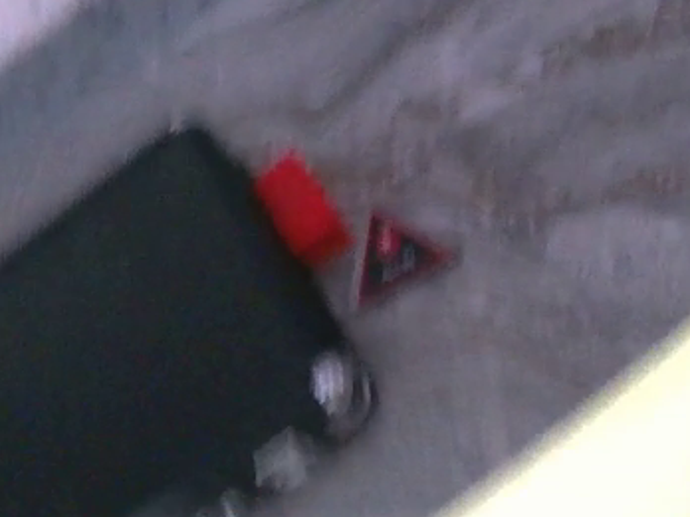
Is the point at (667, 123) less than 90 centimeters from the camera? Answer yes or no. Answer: yes
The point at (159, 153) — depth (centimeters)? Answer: approx. 45.6 centimeters
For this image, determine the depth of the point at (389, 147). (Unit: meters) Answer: approx. 0.474 meters
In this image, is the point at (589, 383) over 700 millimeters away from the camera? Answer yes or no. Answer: no
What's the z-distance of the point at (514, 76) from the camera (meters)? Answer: approx. 0.455 meters
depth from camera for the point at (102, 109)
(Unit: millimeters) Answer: approx. 594 millimeters
